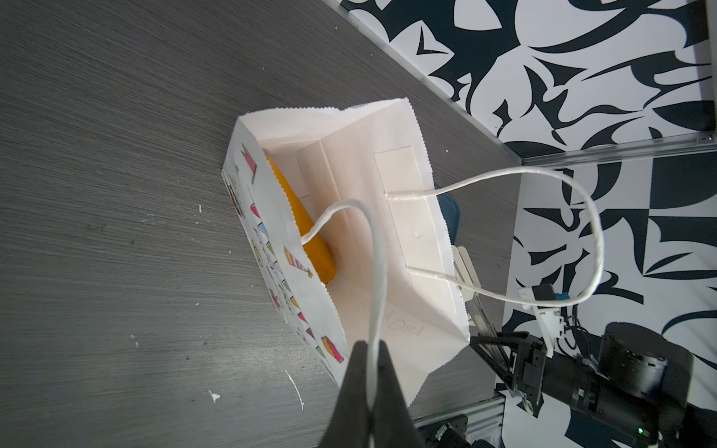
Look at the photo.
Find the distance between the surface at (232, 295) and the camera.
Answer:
36.3 cm
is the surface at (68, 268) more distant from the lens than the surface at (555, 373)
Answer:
No
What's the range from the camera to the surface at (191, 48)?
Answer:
33.0 cm
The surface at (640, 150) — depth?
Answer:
66.8 cm
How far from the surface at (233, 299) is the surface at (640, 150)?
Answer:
101.2 cm
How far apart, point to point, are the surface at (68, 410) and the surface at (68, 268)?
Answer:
14.5 cm
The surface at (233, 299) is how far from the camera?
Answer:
36.3 cm
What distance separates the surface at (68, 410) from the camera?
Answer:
27.4 cm
